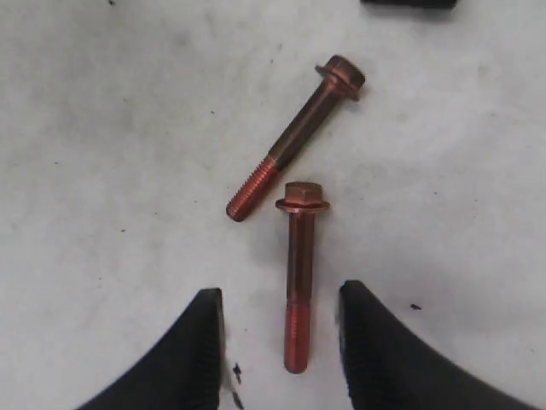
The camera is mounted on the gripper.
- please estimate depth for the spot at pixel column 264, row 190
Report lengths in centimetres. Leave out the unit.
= 16.5
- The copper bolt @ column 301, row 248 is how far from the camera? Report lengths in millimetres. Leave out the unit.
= 160
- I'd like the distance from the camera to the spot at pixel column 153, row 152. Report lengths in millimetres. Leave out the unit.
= 177
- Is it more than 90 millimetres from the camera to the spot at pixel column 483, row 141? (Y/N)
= Y
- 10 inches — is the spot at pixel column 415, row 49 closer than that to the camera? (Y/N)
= Y
